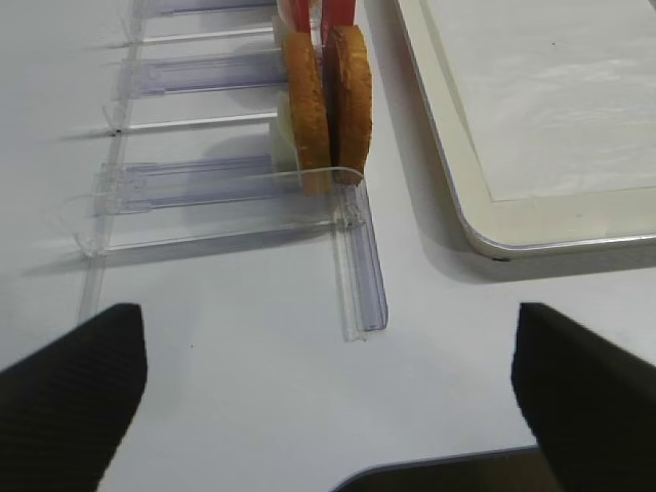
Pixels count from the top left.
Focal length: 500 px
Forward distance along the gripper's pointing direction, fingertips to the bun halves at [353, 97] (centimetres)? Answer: 17.1 centimetres or so.
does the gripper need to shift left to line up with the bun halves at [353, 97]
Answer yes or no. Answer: no
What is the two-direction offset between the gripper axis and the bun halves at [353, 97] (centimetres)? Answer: Move 1.4 centimetres right and 3.4 centimetres up.
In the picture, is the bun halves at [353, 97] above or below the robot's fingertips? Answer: The bun halves at [353, 97] appears above the robot's fingertips in the picture.
